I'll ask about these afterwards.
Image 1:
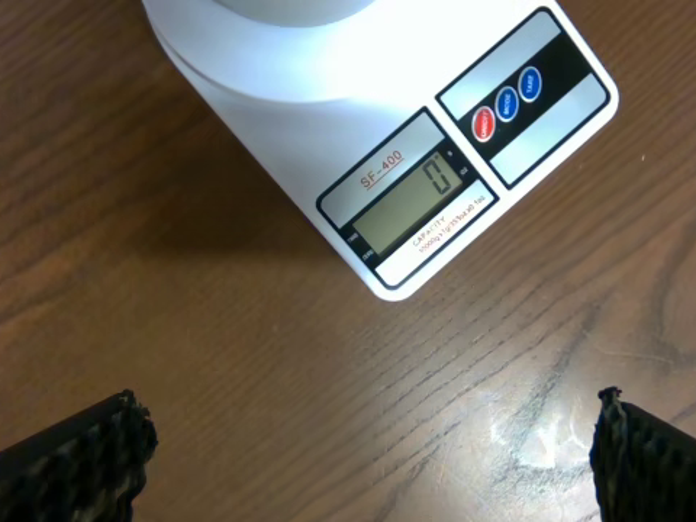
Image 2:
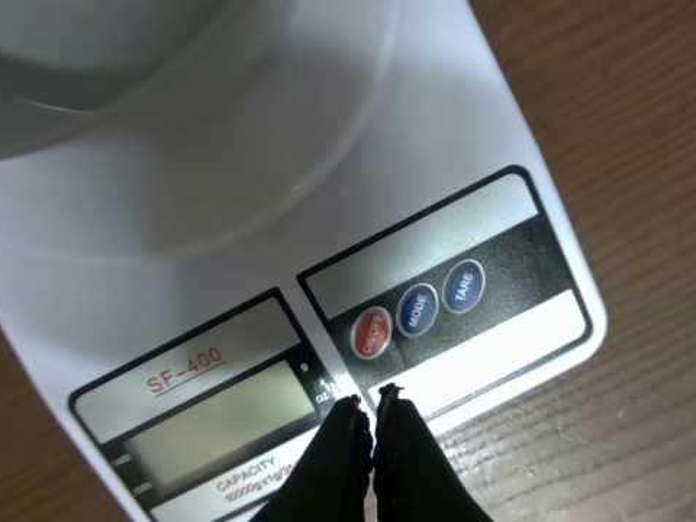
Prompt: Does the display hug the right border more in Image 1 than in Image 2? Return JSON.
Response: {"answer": "yes"}

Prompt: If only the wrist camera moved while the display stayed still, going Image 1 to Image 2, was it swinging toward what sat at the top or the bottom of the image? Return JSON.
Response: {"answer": "the top"}

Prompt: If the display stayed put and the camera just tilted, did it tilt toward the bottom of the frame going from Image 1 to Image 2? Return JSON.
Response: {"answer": "no"}

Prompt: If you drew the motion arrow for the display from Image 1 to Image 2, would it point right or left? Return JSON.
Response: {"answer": "left"}

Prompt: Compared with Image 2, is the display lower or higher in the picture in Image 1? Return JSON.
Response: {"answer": "higher"}

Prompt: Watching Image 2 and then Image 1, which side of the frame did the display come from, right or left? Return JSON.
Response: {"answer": "left"}

